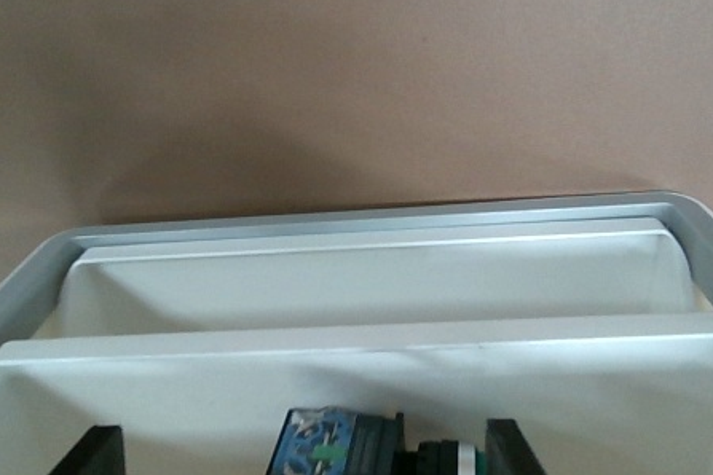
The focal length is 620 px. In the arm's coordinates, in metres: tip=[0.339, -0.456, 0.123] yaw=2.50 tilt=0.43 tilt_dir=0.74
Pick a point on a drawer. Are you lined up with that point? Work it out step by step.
Drawer: pixel (359, 356)
Where the gripper would land: (309, 436)
Gap right in the picture ≈ 0.011 m
Gap up in the picture ≈ -0.005 m, after correcting for the viewing angle (in raw pixels, the point is above the landing spot)
Picture right, in the arm's axes = (cos(yaw), sin(yaw)) = (cos(2.50), sin(2.50)) = (-0.801, 0.598)
Picture up, in the arm's axes = (-sin(yaw), cos(yaw)) = (-0.598, -0.801)
Move = gap right · picture right + gap up · picture up = 0.011 · (-0.801, 0.598) + (-0.005) · (-0.598, -0.801) = (-0.006, 0.011) m
Target = tip + move = (0.339, -0.456) + (-0.006, 0.011) = (0.333, -0.445) m
Distance to move = √((-0.006)² + 0.011²) = 0.013 m
Lined up (within 0.02 m)? 0.013 < 0.02, so yes
